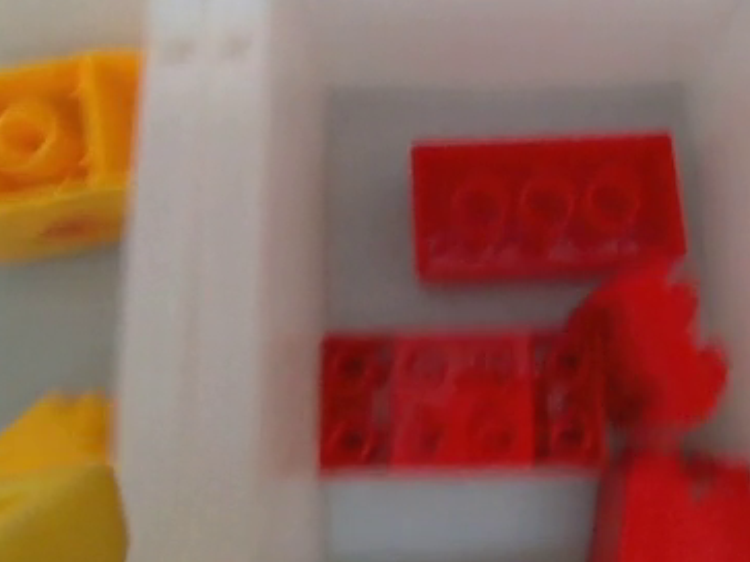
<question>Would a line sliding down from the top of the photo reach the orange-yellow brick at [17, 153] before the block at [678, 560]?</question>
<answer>yes</answer>
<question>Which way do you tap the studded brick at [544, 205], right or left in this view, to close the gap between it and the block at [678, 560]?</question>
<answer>right</answer>
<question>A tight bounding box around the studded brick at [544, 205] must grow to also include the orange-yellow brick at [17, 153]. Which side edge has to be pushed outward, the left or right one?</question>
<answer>left</answer>
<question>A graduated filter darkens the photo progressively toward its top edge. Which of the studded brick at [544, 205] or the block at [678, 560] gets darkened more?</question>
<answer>the studded brick</answer>
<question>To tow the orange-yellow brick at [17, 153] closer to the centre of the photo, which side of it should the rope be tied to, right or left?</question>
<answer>right</answer>
